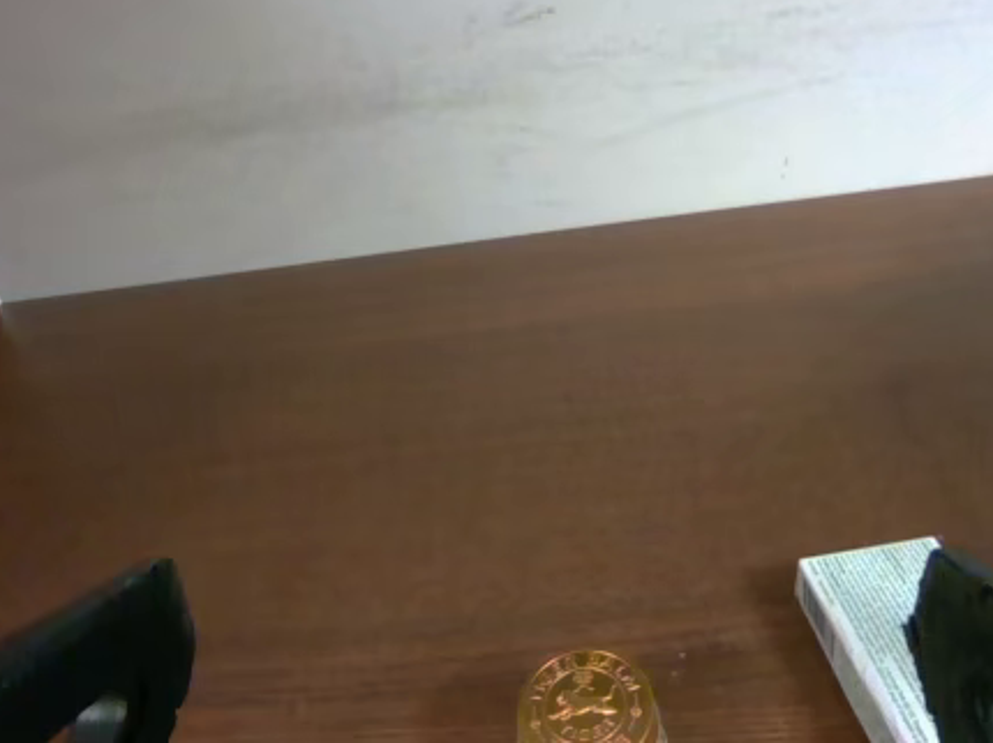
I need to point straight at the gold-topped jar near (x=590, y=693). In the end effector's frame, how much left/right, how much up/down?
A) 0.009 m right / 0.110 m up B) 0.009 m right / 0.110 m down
B) 0.009 m right / 0.110 m down
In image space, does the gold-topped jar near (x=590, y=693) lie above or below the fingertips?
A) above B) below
B) below
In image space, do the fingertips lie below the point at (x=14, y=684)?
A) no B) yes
A) no
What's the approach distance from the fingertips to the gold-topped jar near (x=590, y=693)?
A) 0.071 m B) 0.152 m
A) 0.071 m
